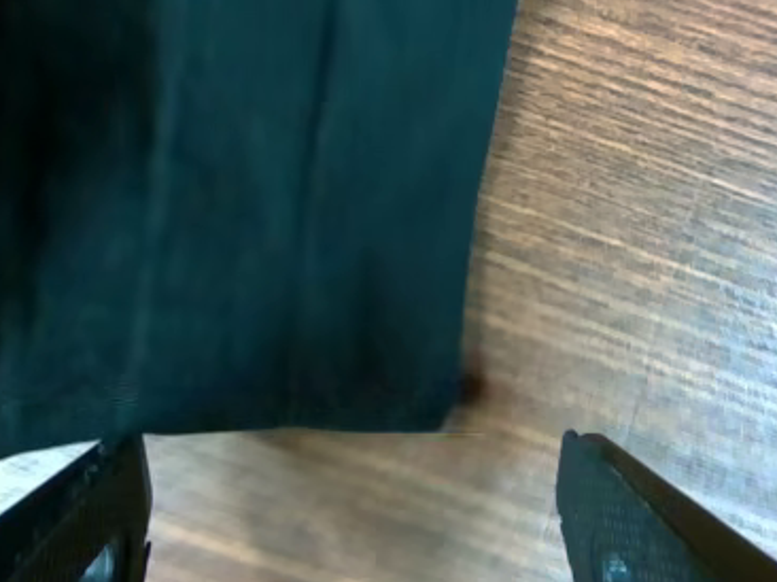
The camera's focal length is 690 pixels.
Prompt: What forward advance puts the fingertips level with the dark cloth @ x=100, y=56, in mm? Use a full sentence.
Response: In the gripper's forward direction, the gap from the tips to the dark cloth @ x=100, y=56 measures 39 millimetres.

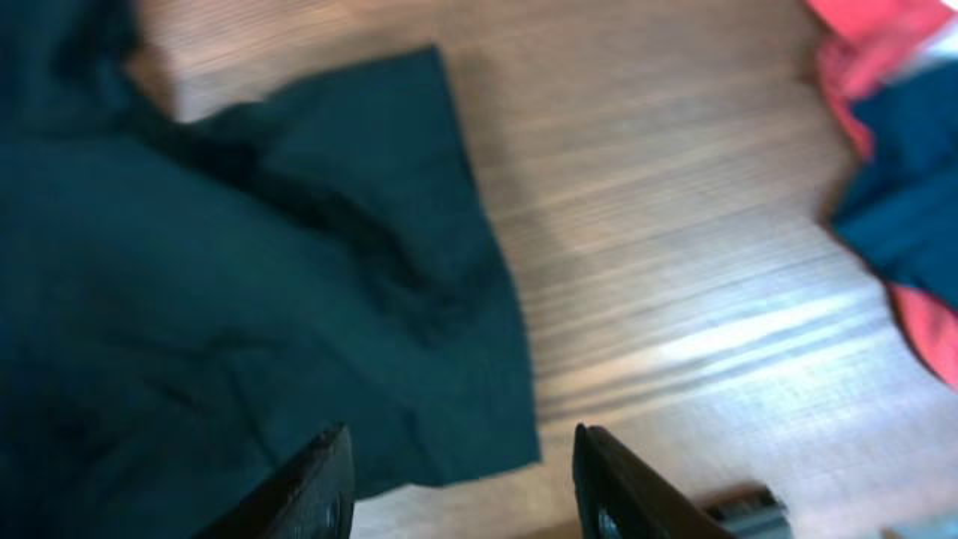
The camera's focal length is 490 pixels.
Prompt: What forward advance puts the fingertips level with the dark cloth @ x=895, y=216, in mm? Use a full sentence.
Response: In the gripper's forward direction, the gap from the tips to the dark cloth @ x=895, y=216 measures 183 millimetres.

